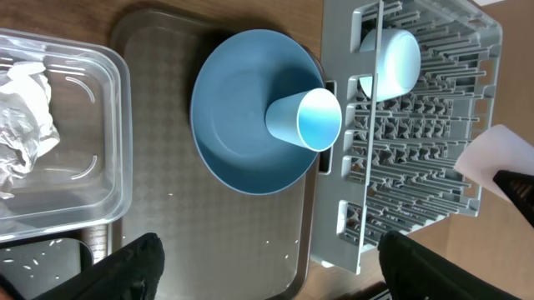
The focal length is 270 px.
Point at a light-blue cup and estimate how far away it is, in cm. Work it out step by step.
Location: (312, 117)
Endpoints: (272, 104), (340, 127)
Apparent size = sqrt((340 - 272)^2 + (127 - 104)^2) = 72 px
Real size ≈ 9.7 cm
Distance from the camera = focal length * real size / apparent size = 270 * 9.7 / 72 = 36.4 cm
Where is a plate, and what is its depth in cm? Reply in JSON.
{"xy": [259, 69], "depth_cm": 37.2}
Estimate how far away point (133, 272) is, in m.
0.077
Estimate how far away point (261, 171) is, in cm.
38.1
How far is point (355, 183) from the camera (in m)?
0.402
